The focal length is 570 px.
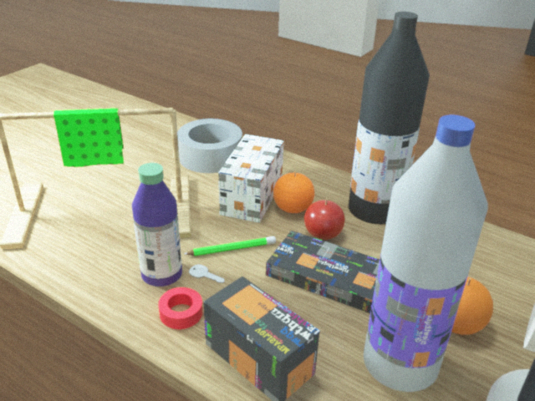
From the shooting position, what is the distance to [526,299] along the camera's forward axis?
2.501ft

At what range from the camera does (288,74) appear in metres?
3.25

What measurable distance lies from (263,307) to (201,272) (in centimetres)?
17.2

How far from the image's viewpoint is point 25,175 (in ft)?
3.22

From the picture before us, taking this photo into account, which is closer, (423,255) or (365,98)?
(423,255)

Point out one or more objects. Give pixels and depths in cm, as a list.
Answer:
- box (325, 270): 76.3 cm
- pencil (231, 246): 82.5 cm

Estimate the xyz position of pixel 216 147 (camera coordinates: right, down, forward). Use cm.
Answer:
(-8.8, -9.1, 98.1)

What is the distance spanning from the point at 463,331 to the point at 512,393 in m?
0.10

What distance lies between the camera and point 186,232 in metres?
0.85

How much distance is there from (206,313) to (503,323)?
1.236 ft

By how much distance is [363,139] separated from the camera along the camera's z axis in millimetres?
831

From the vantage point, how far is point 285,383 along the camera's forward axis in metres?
0.61

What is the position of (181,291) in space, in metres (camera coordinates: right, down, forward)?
(-0.110, 0.116, 0.733)

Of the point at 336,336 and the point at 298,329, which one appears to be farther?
the point at 336,336

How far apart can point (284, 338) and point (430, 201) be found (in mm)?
214

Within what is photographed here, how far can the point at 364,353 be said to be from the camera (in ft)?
2.21

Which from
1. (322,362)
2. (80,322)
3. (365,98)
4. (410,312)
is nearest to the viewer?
(410,312)

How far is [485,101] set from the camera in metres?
3.02
